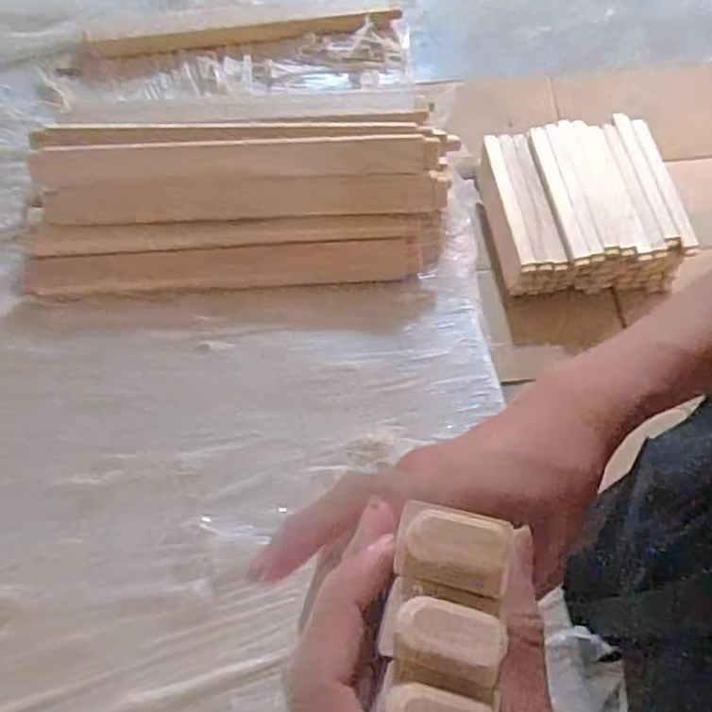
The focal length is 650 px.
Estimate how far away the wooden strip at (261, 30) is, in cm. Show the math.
Edge pixels: (81, 41), (402, 10)
Physical span ~ 32.1 cm
Span in the image = sqrt((402 - 81)**2 + (41 - 10)**2) = 322 px
Distance from the camera = focal length * physical span / span in the image = 650 * 32.1 / 322 = 64.8 cm
